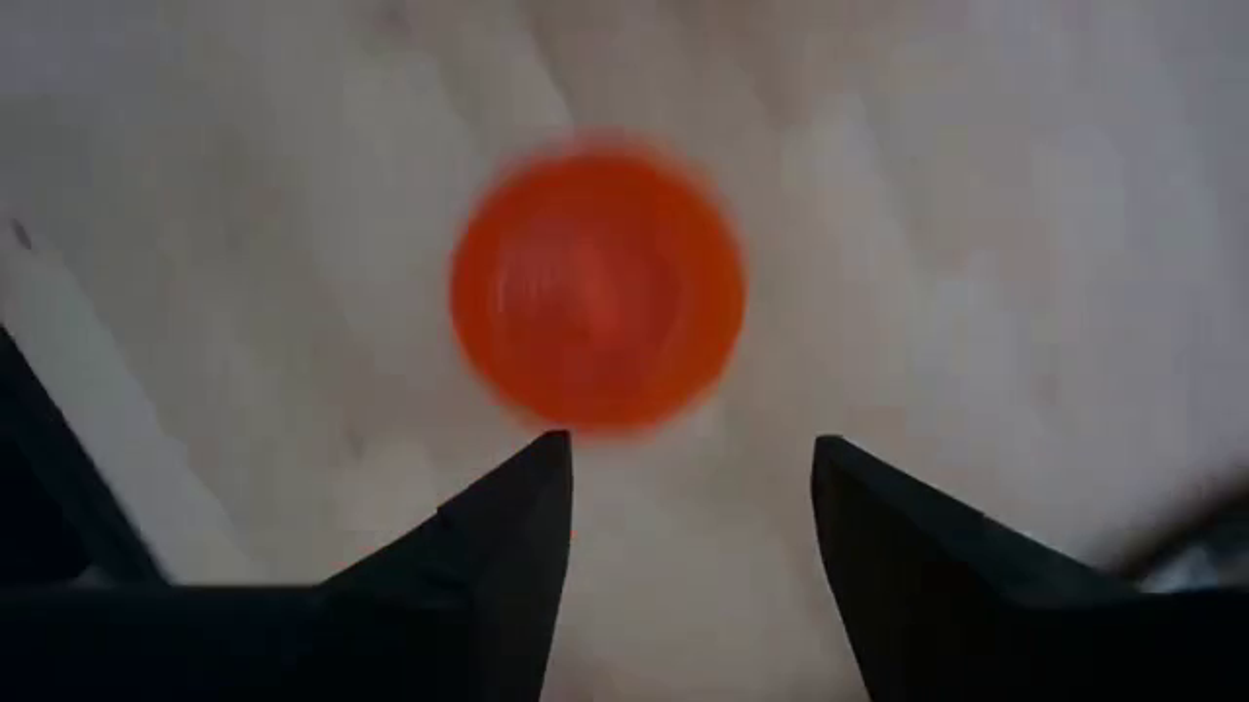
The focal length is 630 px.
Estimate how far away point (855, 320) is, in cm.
32.0
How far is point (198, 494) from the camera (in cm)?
27.7
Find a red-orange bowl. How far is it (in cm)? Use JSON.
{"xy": [598, 289], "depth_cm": 29.3}
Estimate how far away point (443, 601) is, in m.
0.056
